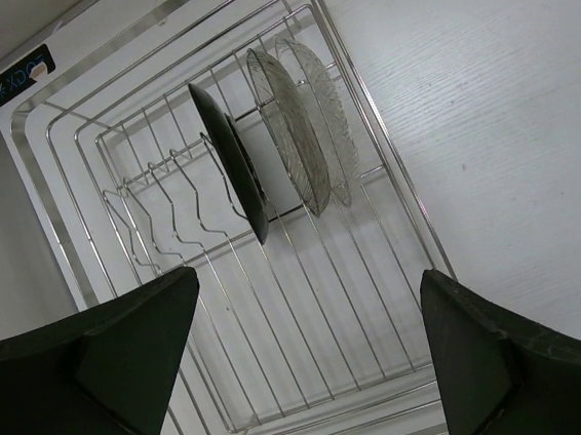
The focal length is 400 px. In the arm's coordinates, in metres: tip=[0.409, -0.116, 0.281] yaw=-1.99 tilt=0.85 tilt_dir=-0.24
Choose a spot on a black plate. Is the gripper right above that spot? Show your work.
Black plate: at (236, 161)
Going straight down, the gripper lands at: (373, 235)
Offset right in the picture ≈ -0.089 m
Offset up in the picture ≈ 0.061 m
Picture right, in the arm's axes = (cos(yaw), sin(yaw)) = (cos(-1.99), sin(-1.99)) = (-0.407, -0.913)
Picture up, in the arm's axes = (-sin(yaw), cos(yaw)) = (0.913, -0.407)
Move = offset right · picture right + offset up · picture up = -0.089 · (-0.407, -0.913) + 0.061 · (0.913, -0.407) = (0.092, 0.056) m
Target = tip + move = (0.409, -0.116) + (0.092, 0.056) = (0.501, -0.060) m
Distance to move = √(0.092² + 0.056²) = 0.108 m
Lined up (within 0.02 m)? 0.108 ≥ 0.02, so no
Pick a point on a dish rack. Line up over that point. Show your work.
Dish rack: at (306, 344)
Going straight down, the gripper lands at: (373, 235)
Offset right in the picture ≈ -0.072 m
Offset up in the picture ≈ -0.119 m
Picture right, in the arm's axes = (cos(yaw), sin(yaw)) = (cos(-1.99), sin(-1.99)) = (-0.407, -0.913)
Picture up, in the arm's axes = (-sin(yaw), cos(yaw)) = (0.913, -0.407)
Move = offset right · picture right + offset up · picture up = -0.072 · (-0.407, -0.913) + (-0.119) · (0.913, -0.407) = (-0.079, 0.114) m
Target = tip + move = (0.409, -0.116) + (-0.079, 0.114) = (0.330, -0.002) m
Distance to move = √((-0.079)² + 0.114²) = 0.139 m
Lined up before the move (within 0.02 m)? 0.139 ≥ 0.02, so no
